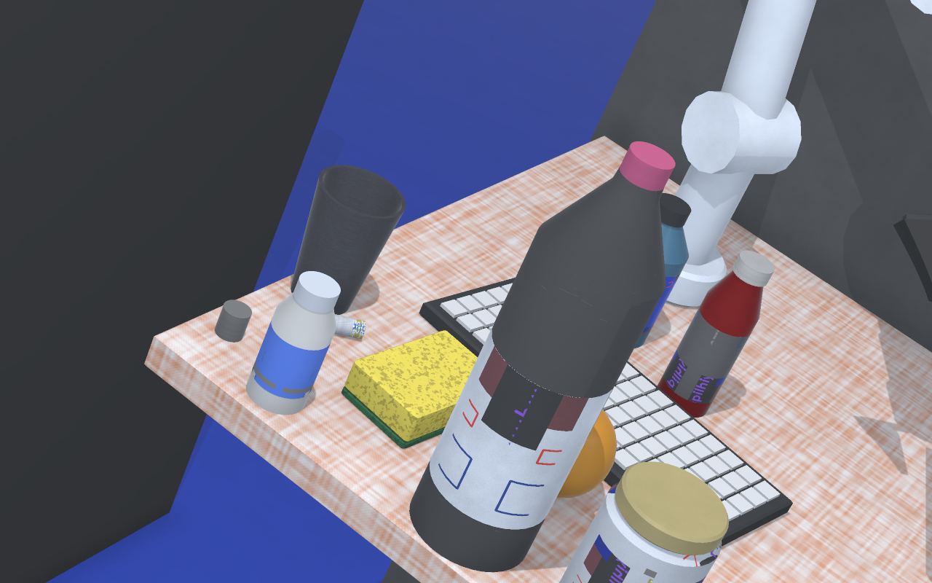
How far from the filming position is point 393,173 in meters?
3.361

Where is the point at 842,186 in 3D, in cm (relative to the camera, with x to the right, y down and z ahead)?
(35.7, -10.0, 175.5)

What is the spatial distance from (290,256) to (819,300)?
1398mm

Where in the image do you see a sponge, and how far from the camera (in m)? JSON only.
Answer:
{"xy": [411, 386], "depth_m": 1.332}

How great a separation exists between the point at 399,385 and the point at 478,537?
149 millimetres

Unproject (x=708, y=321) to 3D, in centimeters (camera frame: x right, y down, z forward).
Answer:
(19.1, 2.4, 145.9)

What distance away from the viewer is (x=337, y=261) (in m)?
1.392

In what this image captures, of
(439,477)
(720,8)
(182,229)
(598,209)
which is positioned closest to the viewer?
(598,209)

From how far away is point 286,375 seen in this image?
128.4 centimetres

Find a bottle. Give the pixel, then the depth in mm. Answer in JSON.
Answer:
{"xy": [547, 369], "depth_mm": 1156}

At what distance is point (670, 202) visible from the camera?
4.948 ft

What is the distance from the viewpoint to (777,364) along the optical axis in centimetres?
162.5

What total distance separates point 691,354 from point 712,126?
216 mm

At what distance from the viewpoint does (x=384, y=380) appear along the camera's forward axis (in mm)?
1326

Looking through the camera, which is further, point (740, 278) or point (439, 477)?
point (740, 278)

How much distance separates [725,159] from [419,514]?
0.477m

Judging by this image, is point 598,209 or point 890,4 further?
point 890,4

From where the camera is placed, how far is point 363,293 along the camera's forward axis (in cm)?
147.1

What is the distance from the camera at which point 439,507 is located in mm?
1232
